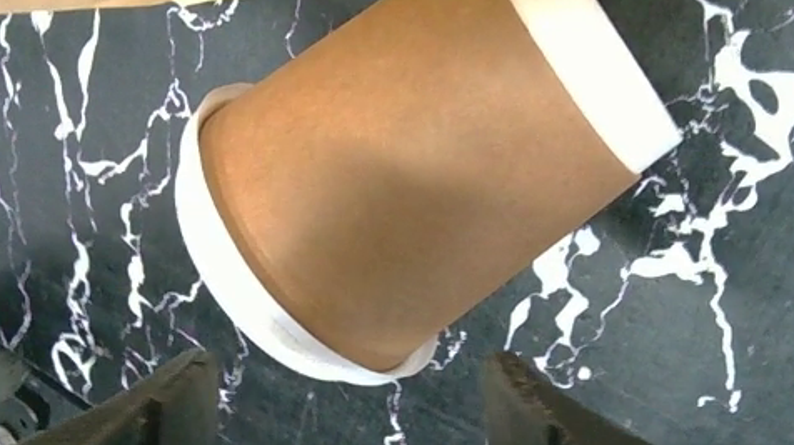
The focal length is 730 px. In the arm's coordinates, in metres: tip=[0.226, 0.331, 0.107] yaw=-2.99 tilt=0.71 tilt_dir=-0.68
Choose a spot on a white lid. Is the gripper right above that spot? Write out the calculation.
White lid: pixel (251, 309)
Where the gripper would land: (381, 336)
Offset right in the image ~ -0.024 m
Offset up in the image ~ 0.008 m
Image right, in the arm's axes = (cos(yaw), sin(yaw)) = (cos(-2.99), sin(-2.99)) = (-0.989, -0.151)
Image up, in the arm's axes = (-sin(yaw), cos(yaw)) = (0.151, -0.989)
Move = offset right * image right + offset up * image up = -0.024 * (-0.989, -0.151) + 0.008 * (0.151, -0.989) = (0.025, -0.004) m
New position = tip + move = (0.226, 0.331) + (0.025, -0.004) = (0.251, 0.327) m
Length of the move = sqrt(0.025**2 + (-0.004)**2) = 0.025 m
Lined up (within 0.02 m)? 0.025 >= 0.02, so no
